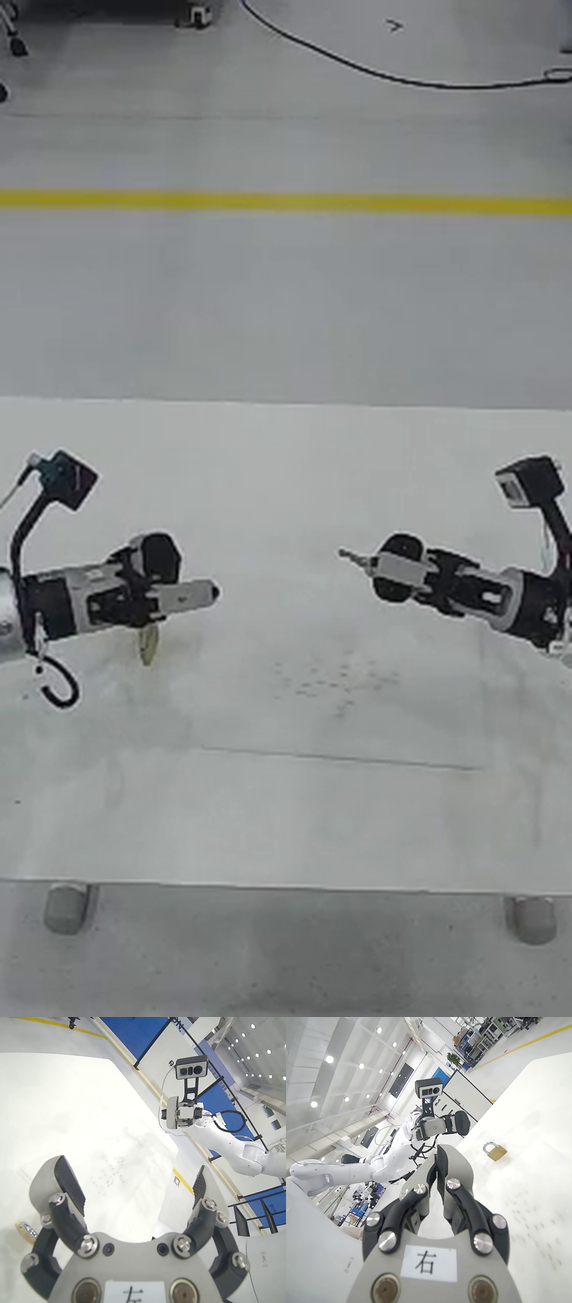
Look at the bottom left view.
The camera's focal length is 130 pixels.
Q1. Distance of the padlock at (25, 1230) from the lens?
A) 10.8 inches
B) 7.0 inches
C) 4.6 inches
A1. B

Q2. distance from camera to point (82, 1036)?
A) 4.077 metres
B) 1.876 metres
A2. B

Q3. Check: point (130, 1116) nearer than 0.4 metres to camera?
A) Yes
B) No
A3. B

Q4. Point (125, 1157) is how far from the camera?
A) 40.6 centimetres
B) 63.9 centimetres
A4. A

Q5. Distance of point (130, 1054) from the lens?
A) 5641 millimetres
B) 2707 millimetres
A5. B

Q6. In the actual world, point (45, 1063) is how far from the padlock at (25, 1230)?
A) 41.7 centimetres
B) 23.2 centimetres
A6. A

